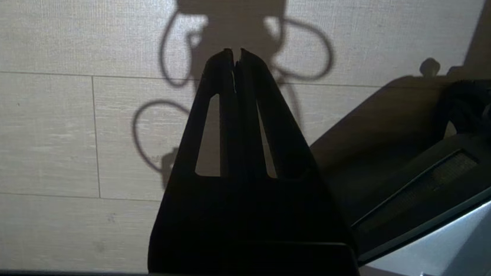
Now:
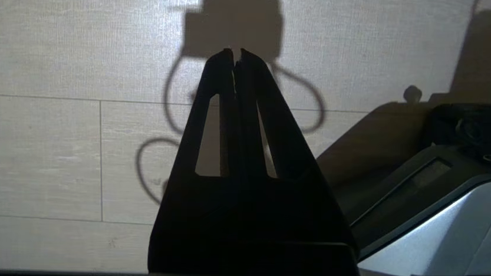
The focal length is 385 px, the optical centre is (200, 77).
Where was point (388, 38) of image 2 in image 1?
[408, 6]
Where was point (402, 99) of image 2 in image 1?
[418, 73]
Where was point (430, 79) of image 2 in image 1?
[450, 51]
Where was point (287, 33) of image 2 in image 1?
[296, 2]
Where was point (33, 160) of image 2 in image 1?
[24, 138]
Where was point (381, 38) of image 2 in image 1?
[399, 6]
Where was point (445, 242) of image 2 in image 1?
[466, 245]
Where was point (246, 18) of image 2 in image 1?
out of view
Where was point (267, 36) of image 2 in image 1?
[274, 5]
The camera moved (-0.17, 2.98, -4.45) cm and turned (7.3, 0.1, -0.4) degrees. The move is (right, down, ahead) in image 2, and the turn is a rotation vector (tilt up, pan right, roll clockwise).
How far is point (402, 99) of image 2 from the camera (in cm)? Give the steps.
In image 1: (418, 73)
Lens distortion: small
Corrected for the turn = (418, 73) rotated by (-7.3, -0.1, 0.4) degrees = (419, 124)
Parallax in y = 124 - 99 = 25 px
Pixels from centre = 124 - 77 = 47 px
Depth = (focal length × move down - pixels from centre × move ahead) / parallax = (385 × 2.98 - 47 × (-4.45)) / 25 = (1147.3 - (-209.15)) / 25 = 1356.45 / 25 = 54.3 cm
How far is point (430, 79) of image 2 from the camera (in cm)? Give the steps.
In image 1: (450, 51)
Lens distortion: small
Corrected for the turn = (450, 51) rotated by (-7.3, -0.1, 0.4) degrees = (449, 102)
Parallax in y = 102 - 79 = 23 px
Pixels from centre = 102 - 77 = 25 px
Depth = (focal length × move down - pixels from centre × move ahead) / parallax = (385 × 2.98 - 25 × (-4.45)) / 23 = (1147.3 - (-111.25)) / 23 = 1258.55 / 23 = 54.7 cm
